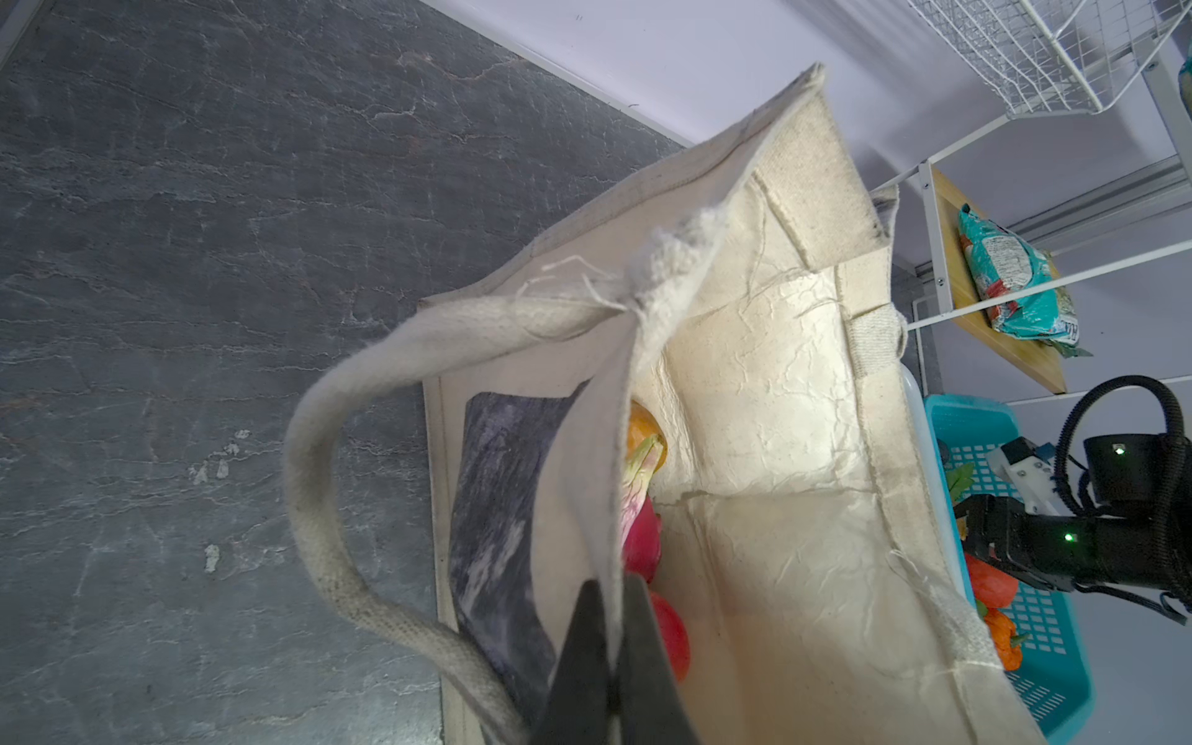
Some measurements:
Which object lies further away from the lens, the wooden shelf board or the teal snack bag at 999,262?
The wooden shelf board.

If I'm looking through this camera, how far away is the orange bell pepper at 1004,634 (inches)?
Roughly 21.2in.

